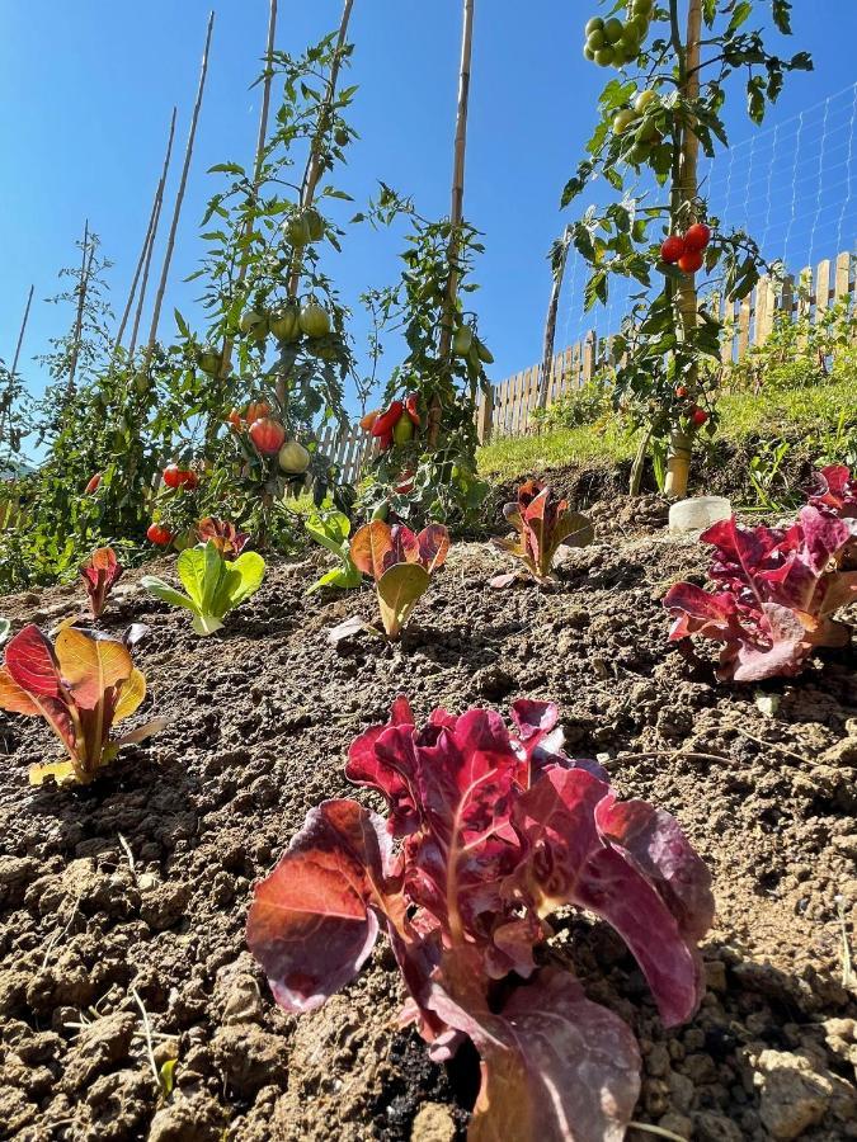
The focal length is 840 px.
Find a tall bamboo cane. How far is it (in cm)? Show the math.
Location: (179, 197)
Endpoints: (144, 369), (212, 12)
Size in pixels = √((212 - 144)² + (369 - 12)²) = 363 px
Physical size ≈ 124.5 cm
Distance from the camera = focal length · physical size / size in pixels = 840 · 124.5 / 363 = 288.1 cm
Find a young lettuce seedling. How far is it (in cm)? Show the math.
Location: (210, 584)
Endpoints: (155, 597), (264, 570)
Size in pixels = √((264 - 155)² + (597 - 570)²) = 112 px
Physical size ≈ 12.8 cm
Distance from the camera = focal length · physical size / size in pixels = 840 · 12.8 / 112 = 96.0 cm
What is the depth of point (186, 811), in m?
0.599
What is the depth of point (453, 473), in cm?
135.3
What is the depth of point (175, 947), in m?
0.497
